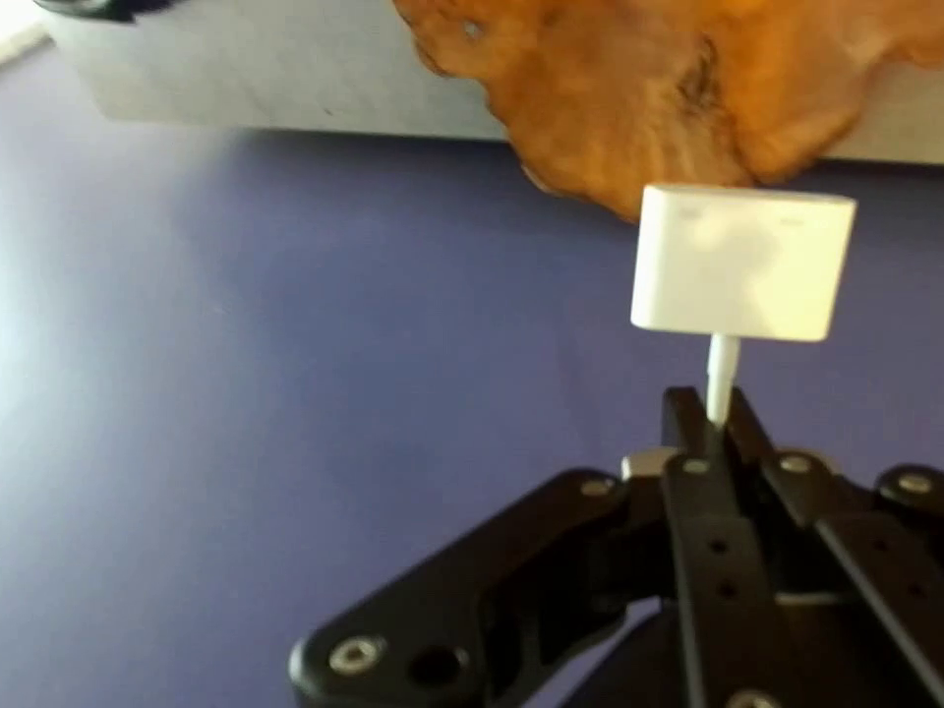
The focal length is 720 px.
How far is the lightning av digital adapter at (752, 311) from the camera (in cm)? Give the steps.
True span: about 3.6 cm
Edges: (632, 299), (831, 319)
Apparent span = sqrt((831 - 632)^2 + (319 - 299)^2) = 200 px
Distance from the camera = focal length * true span / apparent span = 720 * 3.6 / 200 = 13.0 cm
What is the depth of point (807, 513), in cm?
11.2
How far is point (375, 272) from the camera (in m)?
0.385
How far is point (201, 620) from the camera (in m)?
0.267
